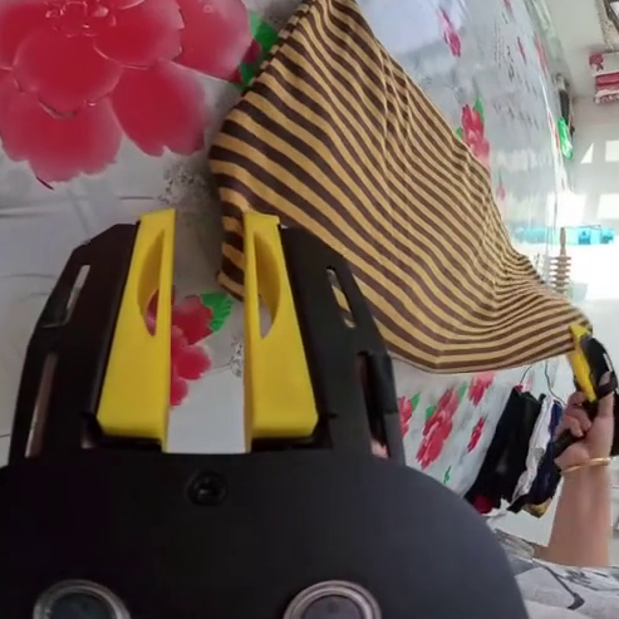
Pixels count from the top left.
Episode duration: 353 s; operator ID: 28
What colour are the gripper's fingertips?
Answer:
Yellow
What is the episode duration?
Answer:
353 s
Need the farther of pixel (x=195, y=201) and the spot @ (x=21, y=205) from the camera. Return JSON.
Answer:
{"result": "pixel (x=195, y=201)"}
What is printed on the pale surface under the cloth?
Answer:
Large flowers with leaves
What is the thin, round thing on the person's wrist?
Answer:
It looks like a bracelet.
